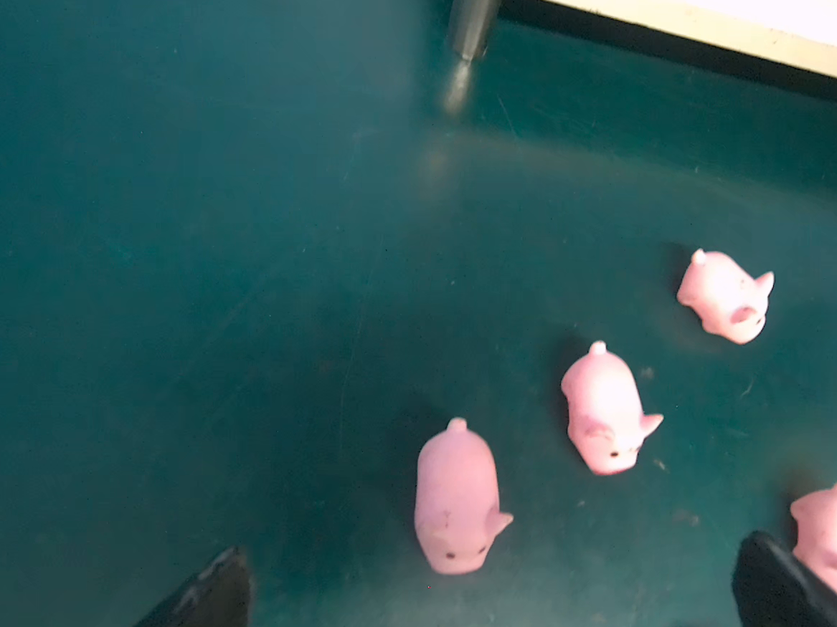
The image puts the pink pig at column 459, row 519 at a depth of 17 cm.
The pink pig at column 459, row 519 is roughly 3 cm across.
